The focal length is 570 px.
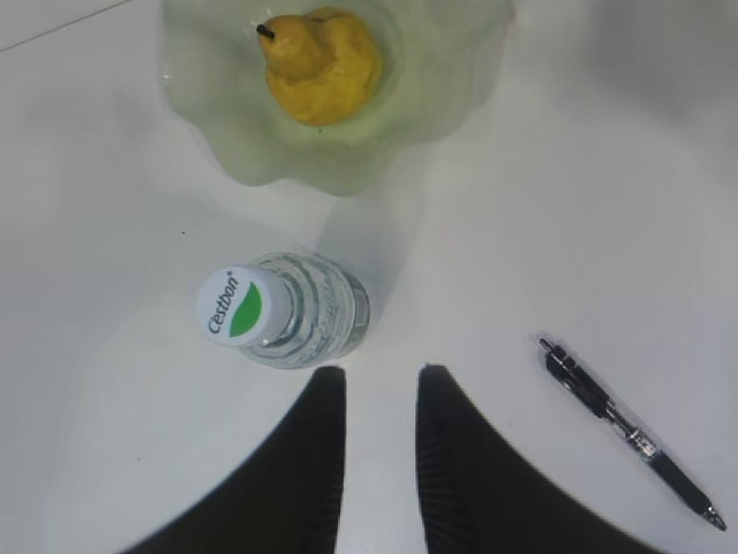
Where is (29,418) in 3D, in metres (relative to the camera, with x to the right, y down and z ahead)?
(-0.249, 0.117, 0.418)

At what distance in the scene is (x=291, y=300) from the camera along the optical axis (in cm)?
23.2

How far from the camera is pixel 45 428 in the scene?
0.415 meters

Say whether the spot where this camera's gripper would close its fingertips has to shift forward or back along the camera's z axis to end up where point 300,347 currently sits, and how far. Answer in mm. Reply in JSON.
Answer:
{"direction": "forward", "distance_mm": 132}

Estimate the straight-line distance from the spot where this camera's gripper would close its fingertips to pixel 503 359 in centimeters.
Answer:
26.1

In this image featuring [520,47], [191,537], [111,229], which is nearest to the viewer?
[191,537]

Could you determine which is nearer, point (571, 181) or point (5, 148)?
point (571, 181)

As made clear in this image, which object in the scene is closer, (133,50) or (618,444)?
(618,444)

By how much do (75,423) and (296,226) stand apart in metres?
0.213

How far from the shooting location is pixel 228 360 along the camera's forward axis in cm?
39.7

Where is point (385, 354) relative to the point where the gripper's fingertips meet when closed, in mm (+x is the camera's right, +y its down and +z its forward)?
(8, 33, 258)

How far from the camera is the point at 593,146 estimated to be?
0.371 meters

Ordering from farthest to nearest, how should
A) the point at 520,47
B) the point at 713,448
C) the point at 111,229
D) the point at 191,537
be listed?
the point at 111,229 > the point at 520,47 > the point at 713,448 > the point at 191,537

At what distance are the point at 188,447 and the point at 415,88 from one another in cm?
29.3

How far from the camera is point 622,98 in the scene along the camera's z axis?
1.217 feet

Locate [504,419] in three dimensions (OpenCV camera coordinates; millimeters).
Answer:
(86, 102, 362)

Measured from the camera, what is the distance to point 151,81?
1.416ft

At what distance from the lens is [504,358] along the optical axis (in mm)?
366

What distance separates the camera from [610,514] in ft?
1.135

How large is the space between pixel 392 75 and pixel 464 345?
0.192 meters

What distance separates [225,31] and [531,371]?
310mm

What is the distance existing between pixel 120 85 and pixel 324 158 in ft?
0.585

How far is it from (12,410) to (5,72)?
0.864ft

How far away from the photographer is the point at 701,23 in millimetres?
367

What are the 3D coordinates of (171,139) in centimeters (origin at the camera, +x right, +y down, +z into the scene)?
(-14.7, -8.9, 42.3)

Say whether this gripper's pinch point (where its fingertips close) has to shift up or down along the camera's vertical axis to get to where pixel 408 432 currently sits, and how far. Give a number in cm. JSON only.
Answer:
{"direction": "down", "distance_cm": 8.2}

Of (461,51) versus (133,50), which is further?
(133,50)
